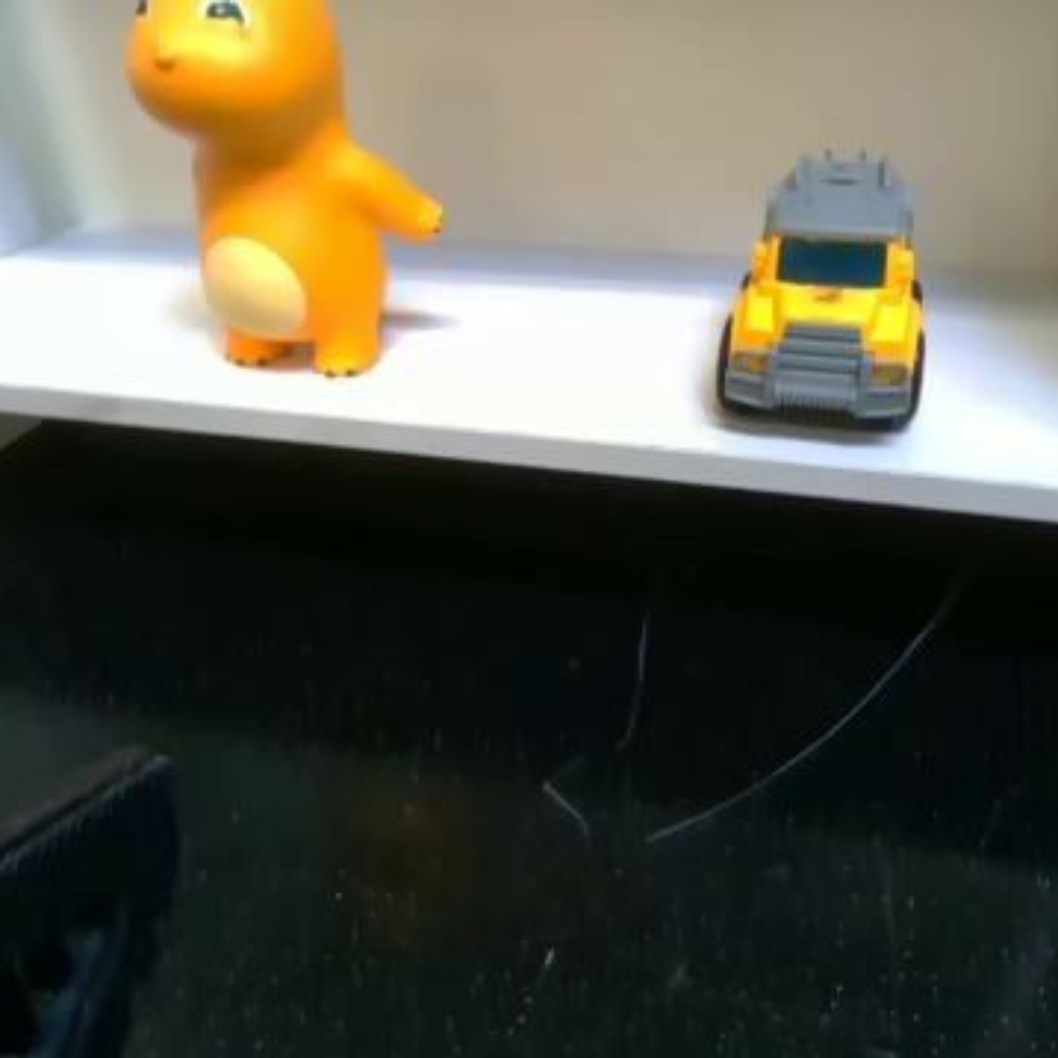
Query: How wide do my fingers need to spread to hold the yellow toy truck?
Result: 0.052 metres
